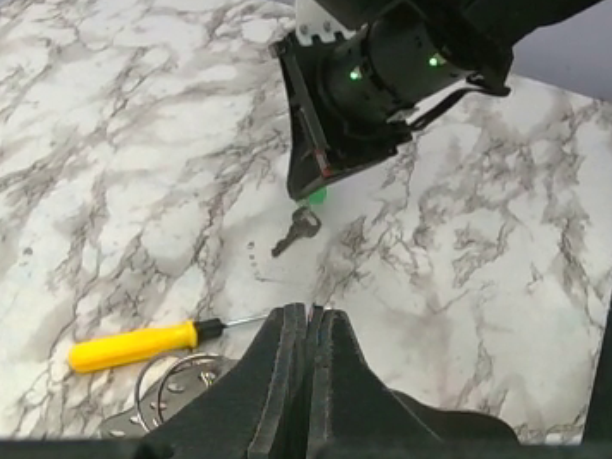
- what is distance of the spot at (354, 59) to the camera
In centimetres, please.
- 40 cm, roughly.
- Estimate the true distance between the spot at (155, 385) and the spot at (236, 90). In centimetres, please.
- Just about 34 cm.
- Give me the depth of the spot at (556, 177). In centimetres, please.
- I'd estimate 62 cm.
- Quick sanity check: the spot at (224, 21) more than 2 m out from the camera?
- No
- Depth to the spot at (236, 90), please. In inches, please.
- Depth: 27 in.
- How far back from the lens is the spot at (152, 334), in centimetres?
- Maybe 45 cm.
